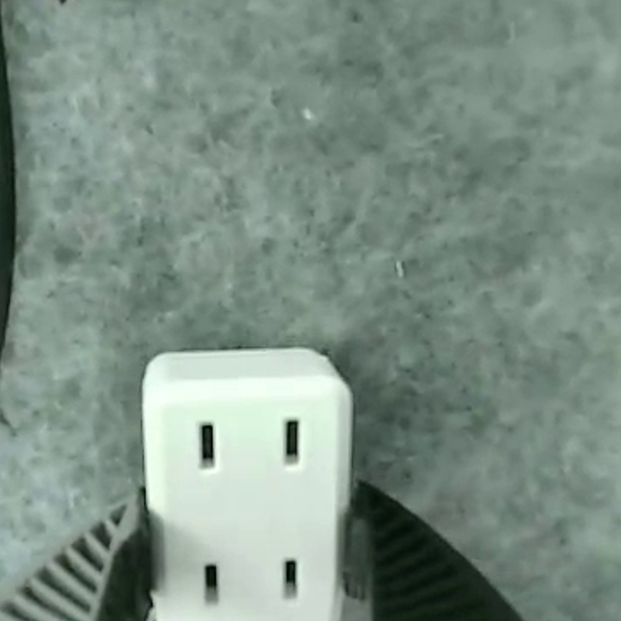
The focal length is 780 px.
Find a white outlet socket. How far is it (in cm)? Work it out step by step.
Position in the image: (249, 465)
Opposite edges: (153, 522), (342, 522)
Span in the image = 342 - 153 = 189 px
Real span ~ 2.6 cm
Distance from the camera = focal length * real span / span in the image = 780 * 2.6 / 189 = 10.7 cm
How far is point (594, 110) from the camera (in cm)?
10.9
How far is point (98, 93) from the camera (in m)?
0.107
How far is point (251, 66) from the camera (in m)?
0.106
